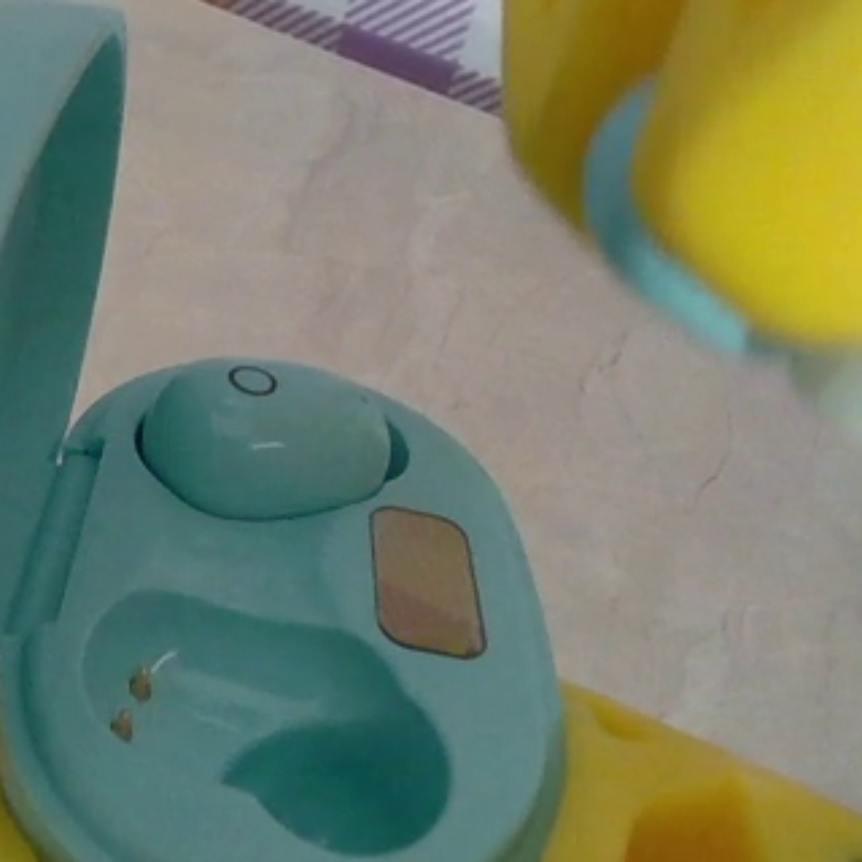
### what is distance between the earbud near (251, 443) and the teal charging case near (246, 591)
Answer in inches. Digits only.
0.5

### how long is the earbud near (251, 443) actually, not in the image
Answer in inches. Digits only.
0.8

